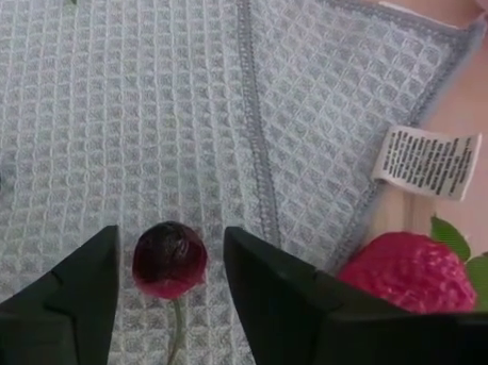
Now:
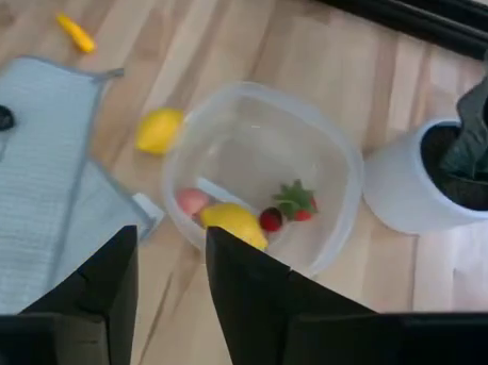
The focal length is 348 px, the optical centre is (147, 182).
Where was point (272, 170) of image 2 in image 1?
out of view
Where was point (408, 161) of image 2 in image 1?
out of view
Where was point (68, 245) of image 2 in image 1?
[272, 129]
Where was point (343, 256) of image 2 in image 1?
out of view
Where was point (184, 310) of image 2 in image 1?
out of view
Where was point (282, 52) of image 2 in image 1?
out of view
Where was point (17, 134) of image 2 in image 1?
out of view
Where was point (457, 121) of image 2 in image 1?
out of view
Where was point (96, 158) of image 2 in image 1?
out of view
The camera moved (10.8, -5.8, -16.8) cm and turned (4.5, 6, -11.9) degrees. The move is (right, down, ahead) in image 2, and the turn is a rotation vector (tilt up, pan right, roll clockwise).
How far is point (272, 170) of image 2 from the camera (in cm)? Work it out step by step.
In image 1: out of view, so can't triangulate
Depth ≈ 35.7 cm
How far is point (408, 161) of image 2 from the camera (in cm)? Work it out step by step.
In image 1: out of view, so can't triangulate
Depth ≈ 30.5 cm
